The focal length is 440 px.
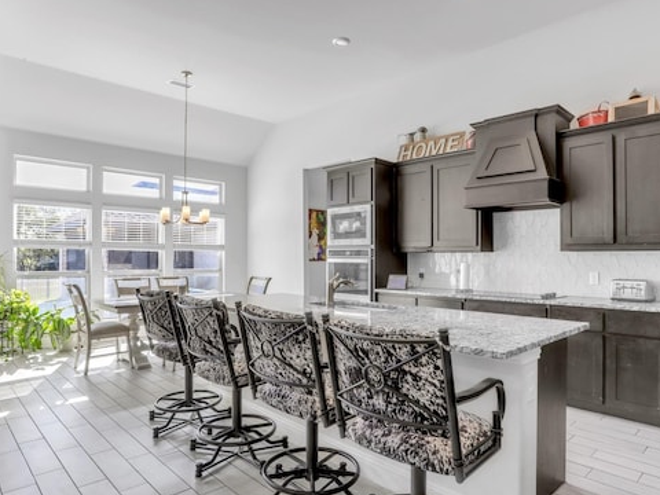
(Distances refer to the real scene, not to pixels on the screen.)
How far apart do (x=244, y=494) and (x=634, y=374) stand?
300 cm

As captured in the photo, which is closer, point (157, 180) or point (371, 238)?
point (371, 238)

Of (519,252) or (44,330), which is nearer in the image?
(519,252)

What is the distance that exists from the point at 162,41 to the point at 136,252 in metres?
3.68

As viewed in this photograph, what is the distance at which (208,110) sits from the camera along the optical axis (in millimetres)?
6946

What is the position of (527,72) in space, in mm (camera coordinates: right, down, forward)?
(2050, -1819, 4526)

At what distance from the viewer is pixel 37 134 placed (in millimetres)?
6245

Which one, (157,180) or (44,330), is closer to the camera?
(44,330)

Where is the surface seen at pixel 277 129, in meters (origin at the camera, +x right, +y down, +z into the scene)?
(-0.93, -2.07, 7.76)

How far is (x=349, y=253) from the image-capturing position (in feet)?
18.6

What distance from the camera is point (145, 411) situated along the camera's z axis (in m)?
3.62

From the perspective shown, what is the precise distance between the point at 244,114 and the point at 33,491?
19.3ft

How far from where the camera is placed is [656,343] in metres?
3.22

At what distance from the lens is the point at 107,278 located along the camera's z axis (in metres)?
6.90

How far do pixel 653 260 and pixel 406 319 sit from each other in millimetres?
2699

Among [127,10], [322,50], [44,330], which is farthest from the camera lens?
[44,330]

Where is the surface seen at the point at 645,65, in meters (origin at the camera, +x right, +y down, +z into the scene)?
(2.74, -1.58, 3.77)

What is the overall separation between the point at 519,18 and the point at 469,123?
1142 mm

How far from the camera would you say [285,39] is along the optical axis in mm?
4613

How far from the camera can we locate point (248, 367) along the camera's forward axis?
7.53ft

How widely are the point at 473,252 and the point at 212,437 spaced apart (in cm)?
332

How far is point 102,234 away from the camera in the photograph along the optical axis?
6.85 m

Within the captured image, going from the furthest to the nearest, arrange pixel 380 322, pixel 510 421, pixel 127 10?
1. pixel 127 10
2. pixel 380 322
3. pixel 510 421
